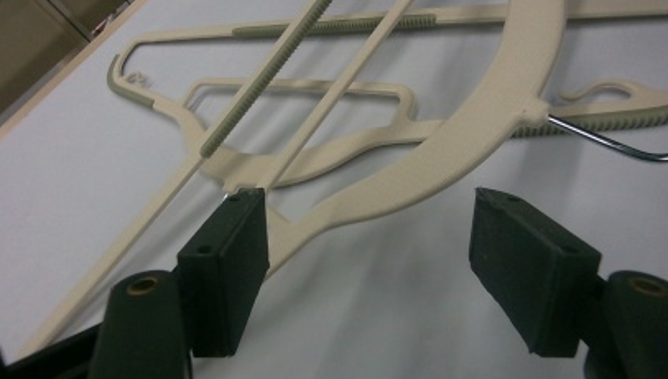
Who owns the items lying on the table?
Can't tell from the photo
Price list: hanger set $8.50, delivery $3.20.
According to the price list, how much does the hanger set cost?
$8.50
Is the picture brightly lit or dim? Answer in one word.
Dim
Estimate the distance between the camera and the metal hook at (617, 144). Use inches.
5.1 inches
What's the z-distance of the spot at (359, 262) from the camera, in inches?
5.7 inches
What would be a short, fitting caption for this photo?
Beige hangers on a white table
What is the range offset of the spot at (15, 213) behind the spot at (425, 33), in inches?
1.9 inches
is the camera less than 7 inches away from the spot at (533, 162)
yes
